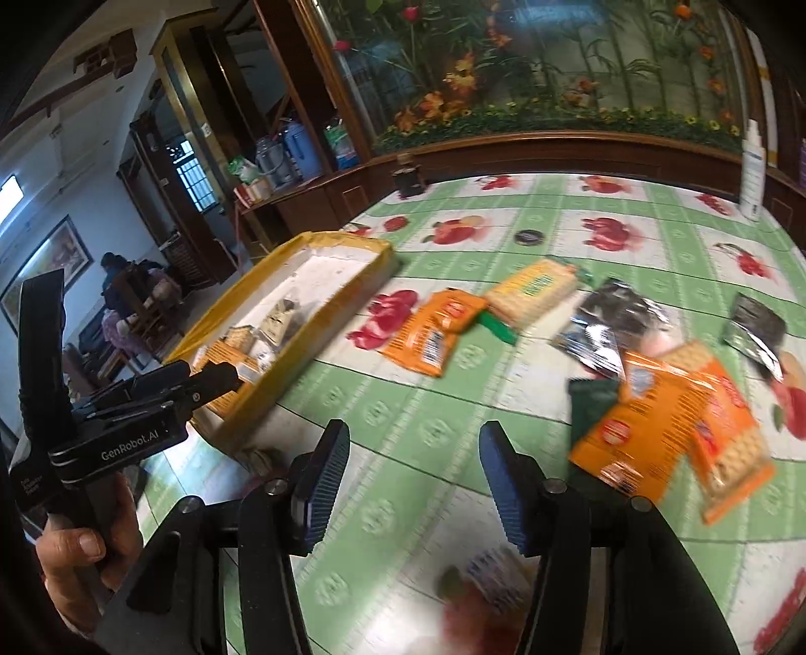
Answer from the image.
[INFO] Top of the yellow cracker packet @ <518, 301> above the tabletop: 0.8 inches
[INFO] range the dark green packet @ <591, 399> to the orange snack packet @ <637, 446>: 2.0 inches
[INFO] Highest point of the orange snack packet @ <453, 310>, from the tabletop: 1.0 inches
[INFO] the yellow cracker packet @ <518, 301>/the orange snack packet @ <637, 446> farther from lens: the yellow cracker packet
